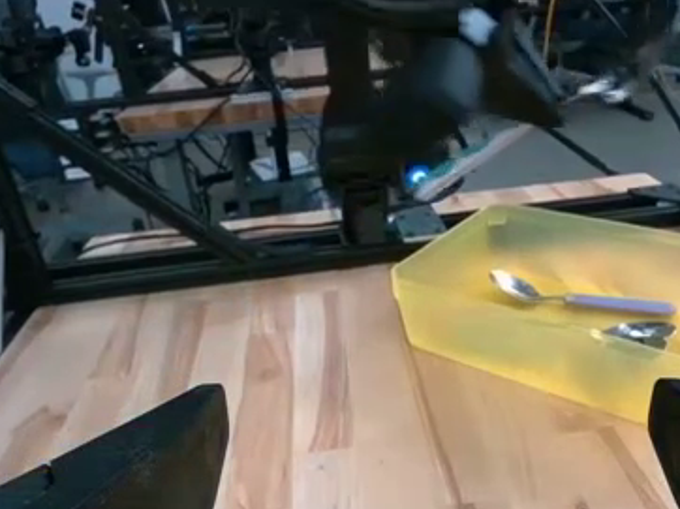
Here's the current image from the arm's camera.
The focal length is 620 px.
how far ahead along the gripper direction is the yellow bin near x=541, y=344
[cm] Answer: Approx. 30.3 cm.
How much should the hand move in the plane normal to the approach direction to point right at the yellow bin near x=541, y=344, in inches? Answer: Go 3.6 in to the right and 4.6 in down.
